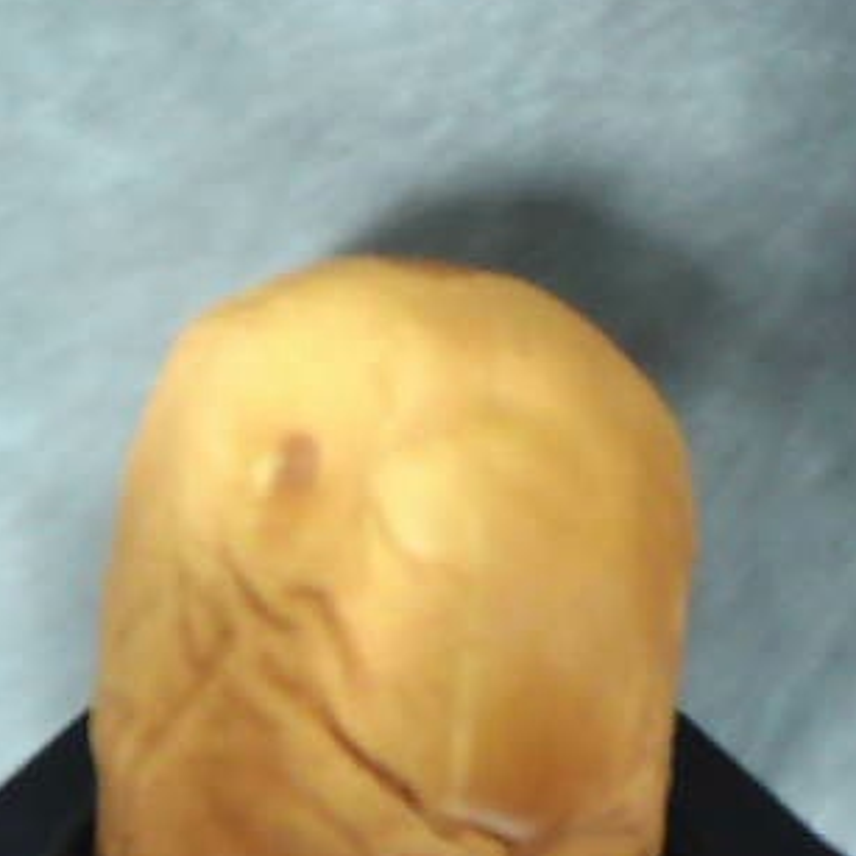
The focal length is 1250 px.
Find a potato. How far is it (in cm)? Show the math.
Position in the image: (405, 547)
Edge pixels: (101, 667), (678, 667)
Apparent size = 678 − 101 = 577 px
True size ≈ 4.1 cm
Depth = focal length × true size ÷ apparent size = 1250 × 4.1 ÷ 577 = 8.9 cm
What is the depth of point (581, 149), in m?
0.123
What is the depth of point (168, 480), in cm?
9.2
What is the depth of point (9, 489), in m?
0.139
